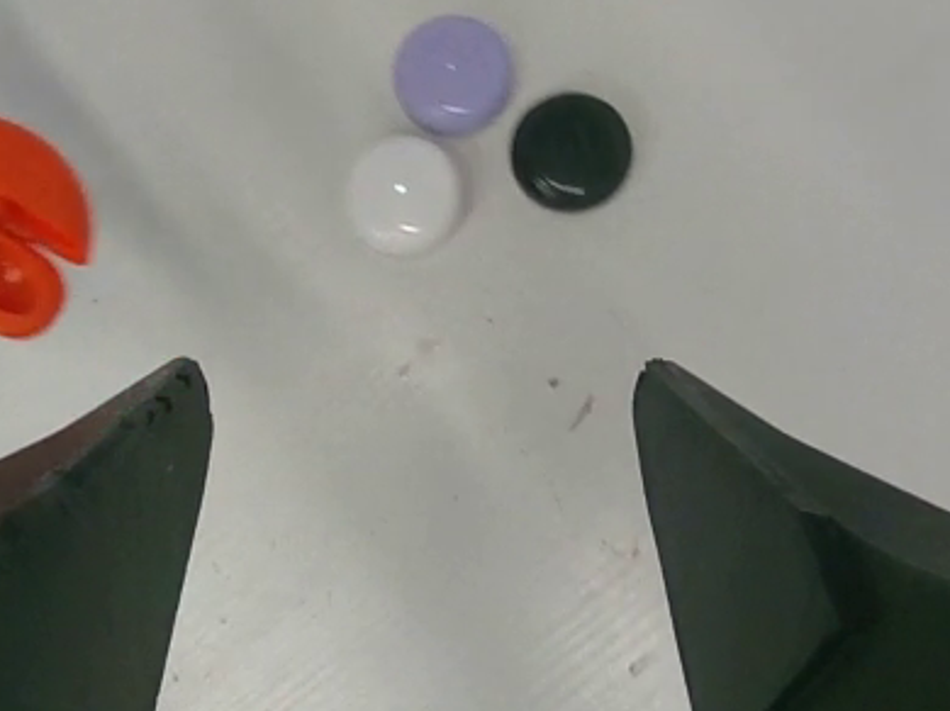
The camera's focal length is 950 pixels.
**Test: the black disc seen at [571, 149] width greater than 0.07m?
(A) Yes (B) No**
B

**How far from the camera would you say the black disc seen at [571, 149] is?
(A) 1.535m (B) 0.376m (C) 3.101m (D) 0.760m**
B

